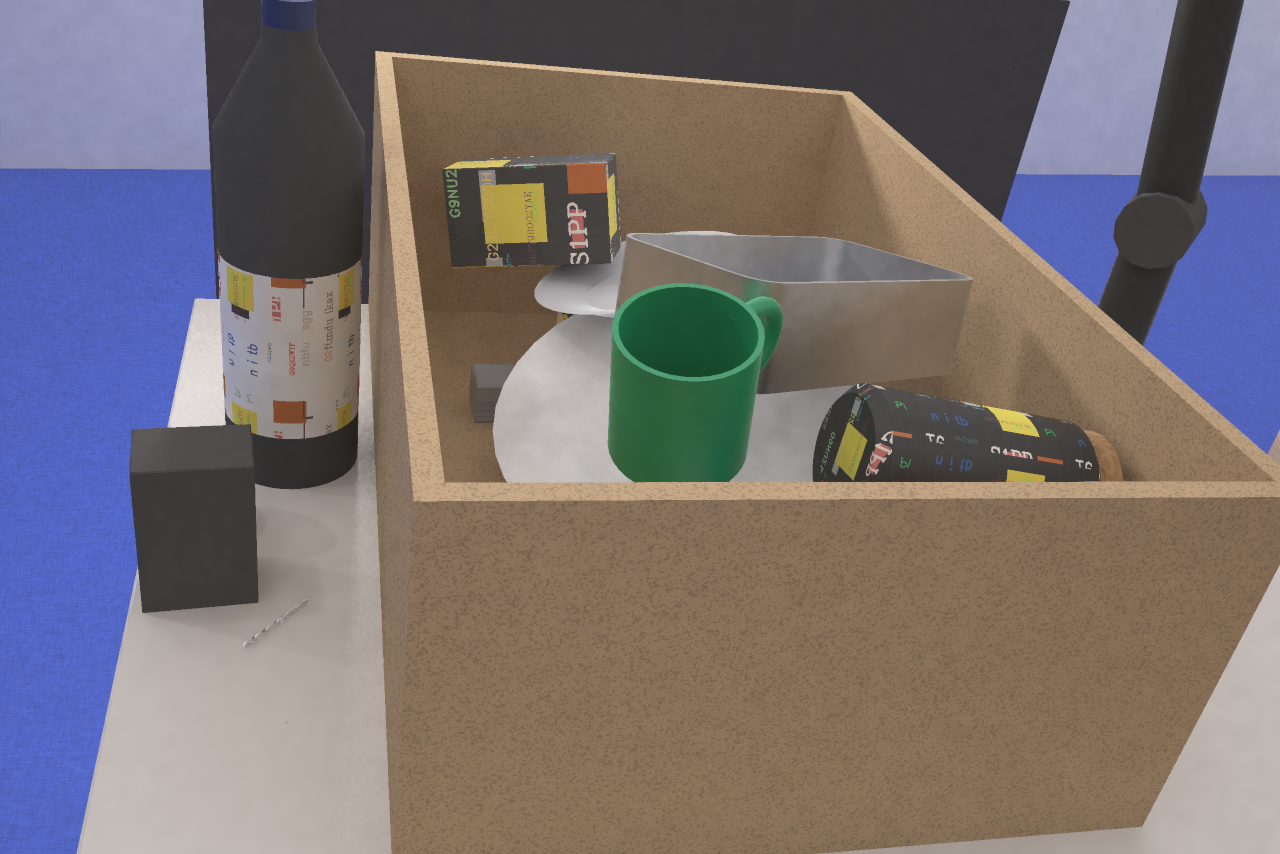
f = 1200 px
farther from camera: the box near (x=194, y=516) or the spot at pixel (x=875, y=674)?
Answer:
The box near (x=194, y=516)
farther from camera: the mug near (x=680, y=409) or the bin near (x=819, y=314)?
Answer:
The bin
farther from camera: the spot at pixel (x=177, y=655) or the spot at pixel (x=212, y=89)?
Answer:
The spot at pixel (x=212, y=89)
farther from camera: the spot at pixel (x=682, y=548) or the spot at pixel (x=363, y=295)?
Answer:
The spot at pixel (x=363, y=295)
farther from camera: the spot at pixel (x=56, y=9) or the spot at pixel (x=476, y=315)?
Answer:
The spot at pixel (x=56, y=9)
How far off is the box near (x=194, y=516) from the bin near (x=819, y=314)? (Unit: cm) A rough figure will do.
Answer:
~36 centimetres
